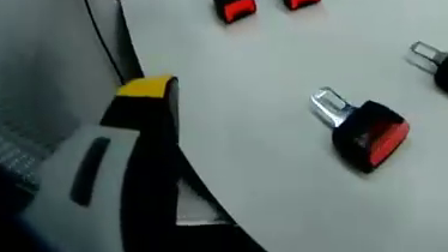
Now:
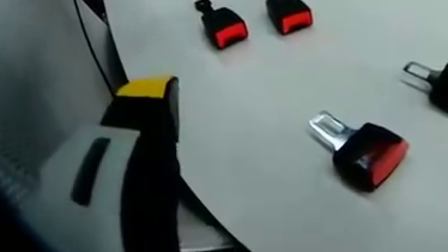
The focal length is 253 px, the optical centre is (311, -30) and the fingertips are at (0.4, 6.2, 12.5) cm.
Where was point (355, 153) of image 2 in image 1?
[354, 132]
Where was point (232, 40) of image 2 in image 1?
[241, 14]
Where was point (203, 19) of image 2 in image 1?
out of view
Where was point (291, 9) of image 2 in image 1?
out of view
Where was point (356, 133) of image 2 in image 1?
[357, 111]
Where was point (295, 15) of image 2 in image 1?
out of view
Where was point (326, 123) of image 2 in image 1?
[328, 99]
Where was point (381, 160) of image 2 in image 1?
[381, 140]
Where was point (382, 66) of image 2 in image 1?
[389, 45]
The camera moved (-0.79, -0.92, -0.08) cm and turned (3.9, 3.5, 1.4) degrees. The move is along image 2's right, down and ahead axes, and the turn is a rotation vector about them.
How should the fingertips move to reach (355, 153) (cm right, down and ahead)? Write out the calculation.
Match in image 1: (354, 132)
Lens distortion: too large to triangulate
Estimated depth ≈ 15.3 cm
Right of the camera ≈ 3.3 cm
Down from the camera ≈ 13.9 cm
Offset = (right, down, depth) - fingertips = (3.3, 13.9, 15.3) - (0.4, 6.2, 12.5) = (2.9, 7.7, 2.8) cm
Between the fingers? no
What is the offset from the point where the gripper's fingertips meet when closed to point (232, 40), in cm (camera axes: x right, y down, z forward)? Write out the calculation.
Match in image 1: (241, 14)
Lens distortion: small
Without the rotation = (241, 14) rotated by (-3.9, -3.5, -1.4) degrees = (224, 35)
Parallax in x = 224 - 232 = -8 px, too small to triangulate
Estimated depth ≈ 31.8 cm
Right of the camera ≈ -10.5 cm
Down from the camera ≈ 9.3 cm
Offset = (right, down, depth) - fingertips = (-10.5, 9.3, 31.8) - (0.4, 6.2, 12.5) = (-10.9, 3.1, 19.3) cm
Between the fingers? no
